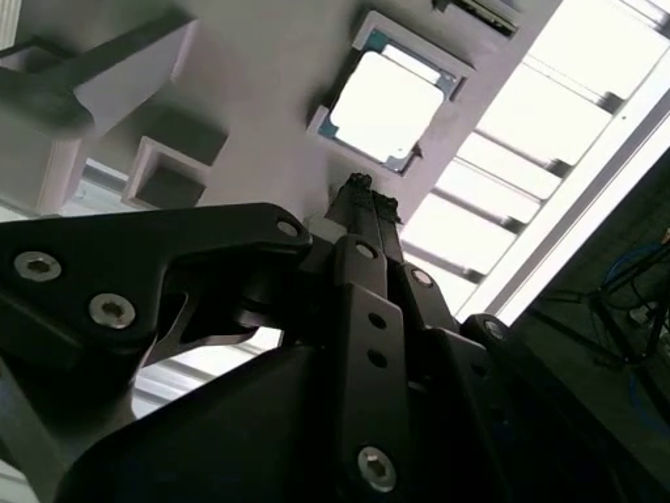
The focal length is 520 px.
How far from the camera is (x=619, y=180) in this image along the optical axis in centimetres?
28.3

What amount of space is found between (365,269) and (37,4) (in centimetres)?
22.4

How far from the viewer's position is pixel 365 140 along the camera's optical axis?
253mm

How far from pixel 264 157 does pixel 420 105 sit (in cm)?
8.5

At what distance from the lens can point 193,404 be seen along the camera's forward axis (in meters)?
0.068

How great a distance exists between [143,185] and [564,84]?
0.214 metres

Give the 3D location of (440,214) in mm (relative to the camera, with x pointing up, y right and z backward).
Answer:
(21, 60, -297)

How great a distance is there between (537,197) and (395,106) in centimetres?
10.4

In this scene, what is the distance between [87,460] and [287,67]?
22.3 cm

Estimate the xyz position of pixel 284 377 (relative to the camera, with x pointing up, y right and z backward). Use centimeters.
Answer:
(-1.9, -0.8, -8.0)

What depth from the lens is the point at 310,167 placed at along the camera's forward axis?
27.6cm

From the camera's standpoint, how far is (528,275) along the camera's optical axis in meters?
0.318

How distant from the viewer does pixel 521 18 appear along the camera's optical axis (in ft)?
0.768

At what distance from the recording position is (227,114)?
0.857 feet

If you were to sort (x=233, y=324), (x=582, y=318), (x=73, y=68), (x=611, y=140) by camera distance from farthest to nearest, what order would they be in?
1. (x=582, y=318)
2. (x=611, y=140)
3. (x=73, y=68)
4. (x=233, y=324)

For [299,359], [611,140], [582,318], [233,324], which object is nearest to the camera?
[299,359]

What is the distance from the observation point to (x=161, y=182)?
10.36 inches

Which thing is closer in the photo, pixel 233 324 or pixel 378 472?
pixel 378 472

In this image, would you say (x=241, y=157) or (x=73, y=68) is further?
(x=241, y=157)

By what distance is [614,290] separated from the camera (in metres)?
1.235

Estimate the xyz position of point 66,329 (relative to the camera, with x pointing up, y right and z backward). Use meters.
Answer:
(-0.010, -0.035, -0.066)

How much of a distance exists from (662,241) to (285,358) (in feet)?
4.553
